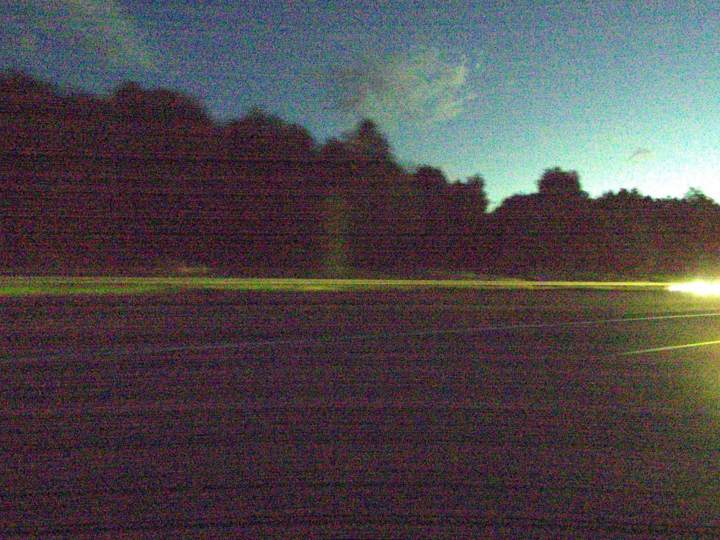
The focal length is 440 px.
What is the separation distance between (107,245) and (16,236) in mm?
9096

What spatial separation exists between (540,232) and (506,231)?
542 centimetres

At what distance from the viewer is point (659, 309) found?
17812 millimetres

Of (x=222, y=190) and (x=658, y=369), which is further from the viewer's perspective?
(x=222, y=190)

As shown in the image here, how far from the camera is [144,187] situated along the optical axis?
54082 millimetres

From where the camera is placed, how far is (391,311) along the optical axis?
11711mm

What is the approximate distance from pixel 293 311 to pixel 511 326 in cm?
595

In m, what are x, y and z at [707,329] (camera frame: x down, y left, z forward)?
(1.59, -9.65, 12.10)

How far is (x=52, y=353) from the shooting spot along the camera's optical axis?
24.1 feet

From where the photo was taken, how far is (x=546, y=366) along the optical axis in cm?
694

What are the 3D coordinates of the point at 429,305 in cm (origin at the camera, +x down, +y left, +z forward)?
(96, -194, 1237)

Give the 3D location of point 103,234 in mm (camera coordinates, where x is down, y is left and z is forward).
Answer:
(-3927, 29862, 52331)

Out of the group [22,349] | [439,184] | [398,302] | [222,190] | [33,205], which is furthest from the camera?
[439,184]

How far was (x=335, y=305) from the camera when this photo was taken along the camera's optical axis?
10.9m

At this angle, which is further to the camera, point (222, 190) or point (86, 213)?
point (222, 190)

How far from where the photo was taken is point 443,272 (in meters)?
44.5

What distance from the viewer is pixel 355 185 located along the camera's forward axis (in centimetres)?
5657

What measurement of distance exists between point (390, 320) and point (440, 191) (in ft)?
232

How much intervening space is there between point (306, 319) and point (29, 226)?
4915 cm

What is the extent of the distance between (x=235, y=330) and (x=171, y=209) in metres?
44.2

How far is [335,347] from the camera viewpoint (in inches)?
331

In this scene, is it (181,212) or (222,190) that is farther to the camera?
(222,190)

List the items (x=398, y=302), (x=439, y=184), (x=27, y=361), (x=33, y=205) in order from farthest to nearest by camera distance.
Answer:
1. (x=439, y=184)
2. (x=33, y=205)
3. (x=398, y=302)
4. (x=27, y=361)
